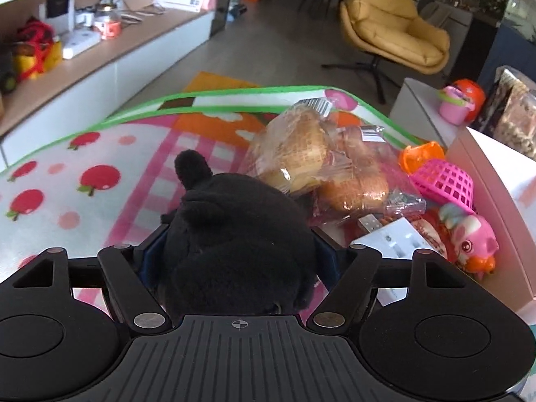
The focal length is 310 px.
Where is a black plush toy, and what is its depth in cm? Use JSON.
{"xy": [234, 239], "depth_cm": 10.6}
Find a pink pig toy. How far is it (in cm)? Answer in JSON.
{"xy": [473, 244], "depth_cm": 17.4}
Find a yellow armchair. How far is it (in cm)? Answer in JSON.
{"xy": [388, 8], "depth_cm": 184.4}
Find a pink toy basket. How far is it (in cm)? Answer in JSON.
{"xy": [445, 183], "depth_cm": 20.9}
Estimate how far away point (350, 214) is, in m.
0.194
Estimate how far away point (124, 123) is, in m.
0.273
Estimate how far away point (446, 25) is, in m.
2.920
